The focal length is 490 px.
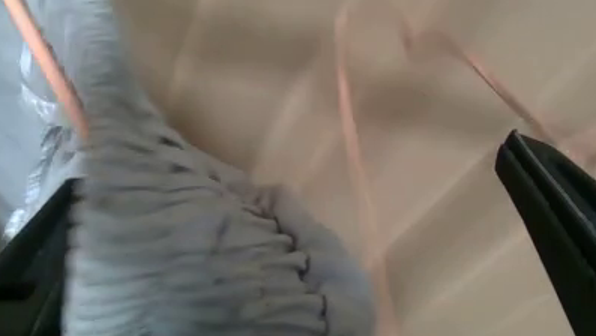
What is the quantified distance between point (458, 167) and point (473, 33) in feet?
0.594

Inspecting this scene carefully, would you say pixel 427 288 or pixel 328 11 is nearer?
pixel 328 11

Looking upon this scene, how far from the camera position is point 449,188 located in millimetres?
575

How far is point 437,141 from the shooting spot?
1.671 ft

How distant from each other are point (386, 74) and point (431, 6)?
7.1cm

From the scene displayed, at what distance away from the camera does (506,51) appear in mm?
428

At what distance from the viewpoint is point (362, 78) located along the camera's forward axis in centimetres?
43.3

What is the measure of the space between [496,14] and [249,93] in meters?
0.215

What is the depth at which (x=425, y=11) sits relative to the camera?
0.386 meters

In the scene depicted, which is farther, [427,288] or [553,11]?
[427,288]

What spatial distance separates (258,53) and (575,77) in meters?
0.300

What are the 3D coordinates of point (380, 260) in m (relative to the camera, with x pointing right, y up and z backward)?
(0.115, -0.129, -0.680)

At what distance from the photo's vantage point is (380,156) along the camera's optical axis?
51.5 centimetres

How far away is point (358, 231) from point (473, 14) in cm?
31.5

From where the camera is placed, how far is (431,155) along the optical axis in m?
0.525

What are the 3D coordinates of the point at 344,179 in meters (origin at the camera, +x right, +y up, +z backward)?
(0.051, -0.013, -0.535)

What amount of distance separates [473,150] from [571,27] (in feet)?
0.518

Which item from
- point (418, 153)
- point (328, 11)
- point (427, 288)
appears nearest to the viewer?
point (328, 11)

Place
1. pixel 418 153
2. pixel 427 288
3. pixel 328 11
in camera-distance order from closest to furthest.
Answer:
1. pixel 328 11
2. pixel 418 153
3. pixel 427 288

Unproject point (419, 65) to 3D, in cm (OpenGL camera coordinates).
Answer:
(10.7, 9.0, -43.0)

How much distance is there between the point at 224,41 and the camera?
1.304 feet

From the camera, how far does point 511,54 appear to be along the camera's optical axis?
1.416 ft
